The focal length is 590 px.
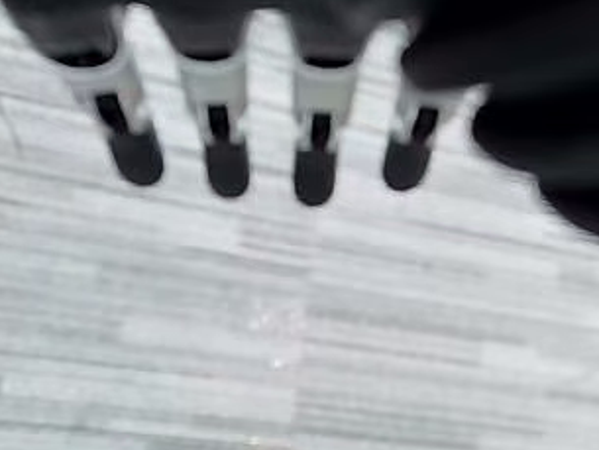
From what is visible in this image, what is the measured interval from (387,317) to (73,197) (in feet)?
1.194

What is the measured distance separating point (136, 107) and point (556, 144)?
16.2cm

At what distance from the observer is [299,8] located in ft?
0.265

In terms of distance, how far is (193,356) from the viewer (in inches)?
23.83

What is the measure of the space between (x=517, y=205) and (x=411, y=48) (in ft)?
2.384

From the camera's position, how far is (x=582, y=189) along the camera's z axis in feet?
0.250

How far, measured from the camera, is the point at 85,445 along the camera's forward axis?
22.02 inches

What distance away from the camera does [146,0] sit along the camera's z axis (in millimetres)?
85

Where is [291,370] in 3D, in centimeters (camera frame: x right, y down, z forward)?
(-0.8, 15.6, 61.8)

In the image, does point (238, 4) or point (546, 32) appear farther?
point (238, 4)

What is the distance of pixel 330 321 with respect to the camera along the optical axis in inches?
25.40

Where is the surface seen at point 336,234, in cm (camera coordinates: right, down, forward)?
(4.3, 1.2, 67.7)

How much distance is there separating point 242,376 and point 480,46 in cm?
57.5

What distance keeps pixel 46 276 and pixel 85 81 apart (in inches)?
18.49

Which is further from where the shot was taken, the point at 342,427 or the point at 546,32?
the point at 342,427

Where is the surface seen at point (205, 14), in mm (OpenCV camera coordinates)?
(-13, -28, 86)

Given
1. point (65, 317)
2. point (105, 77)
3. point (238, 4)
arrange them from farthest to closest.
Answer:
point (65, 317)
point (105, 77)
point (238, 4)

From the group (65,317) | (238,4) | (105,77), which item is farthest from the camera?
(65,317)

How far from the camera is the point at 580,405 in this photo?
2.280ft

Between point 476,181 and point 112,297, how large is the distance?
45.0 centimetres

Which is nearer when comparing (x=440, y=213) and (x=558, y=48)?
(x=558, y=48)

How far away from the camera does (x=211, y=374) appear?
602mm

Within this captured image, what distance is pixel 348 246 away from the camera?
0.676 meters
